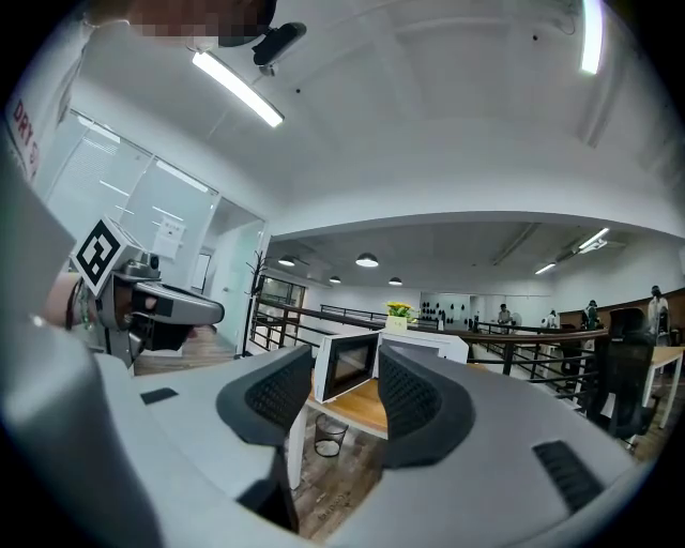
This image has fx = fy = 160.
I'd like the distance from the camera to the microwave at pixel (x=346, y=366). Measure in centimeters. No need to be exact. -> 58
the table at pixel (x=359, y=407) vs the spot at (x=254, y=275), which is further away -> spot at (x=254, y=275)
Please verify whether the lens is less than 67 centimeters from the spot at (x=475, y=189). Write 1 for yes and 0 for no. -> 0
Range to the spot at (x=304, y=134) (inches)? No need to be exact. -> 81
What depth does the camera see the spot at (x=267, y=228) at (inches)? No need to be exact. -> 103
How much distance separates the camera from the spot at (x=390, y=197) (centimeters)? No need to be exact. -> 178
